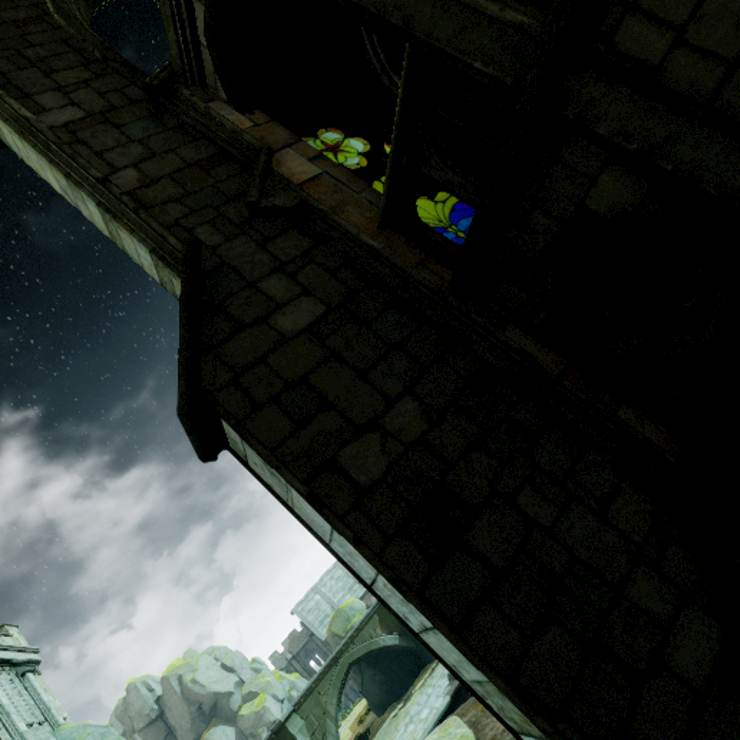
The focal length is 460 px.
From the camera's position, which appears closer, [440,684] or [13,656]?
[13,656]

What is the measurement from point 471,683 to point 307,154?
6459mm

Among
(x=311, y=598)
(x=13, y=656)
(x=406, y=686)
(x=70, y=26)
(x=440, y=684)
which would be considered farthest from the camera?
(x=311, y=598)

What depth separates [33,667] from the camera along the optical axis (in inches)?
798

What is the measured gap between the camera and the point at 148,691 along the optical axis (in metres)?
56.0

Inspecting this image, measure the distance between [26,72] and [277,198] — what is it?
15.1 feet

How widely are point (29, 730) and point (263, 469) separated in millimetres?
21226

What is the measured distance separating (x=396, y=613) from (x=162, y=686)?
66454 mm

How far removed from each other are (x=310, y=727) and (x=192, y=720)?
35510 mm

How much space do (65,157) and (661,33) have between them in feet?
21.6

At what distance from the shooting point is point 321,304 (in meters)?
5.13

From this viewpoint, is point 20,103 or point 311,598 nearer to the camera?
point 20,103

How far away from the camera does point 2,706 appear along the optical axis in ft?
54.7

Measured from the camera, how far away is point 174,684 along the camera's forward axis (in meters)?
53.9

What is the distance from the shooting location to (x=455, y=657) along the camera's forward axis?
378cm

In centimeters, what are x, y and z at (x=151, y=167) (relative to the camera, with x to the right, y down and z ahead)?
(-282, -262, 610)

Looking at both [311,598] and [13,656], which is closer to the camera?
[13,656]

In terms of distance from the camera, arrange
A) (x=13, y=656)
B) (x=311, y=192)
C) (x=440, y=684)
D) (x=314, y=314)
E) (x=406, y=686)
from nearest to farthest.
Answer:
(x=314, y=314), (x=311, y=192), (x=13, y=656), (x=440, y=684), (x=406, y=686)

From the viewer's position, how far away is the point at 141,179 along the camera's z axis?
19.5 ft

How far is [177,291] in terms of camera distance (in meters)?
5.71

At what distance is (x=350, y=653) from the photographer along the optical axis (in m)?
28.9

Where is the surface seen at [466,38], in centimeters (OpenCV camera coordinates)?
(77, -262, 365)

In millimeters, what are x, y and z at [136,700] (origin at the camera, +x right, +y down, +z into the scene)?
(-27708, 39509, 55216)
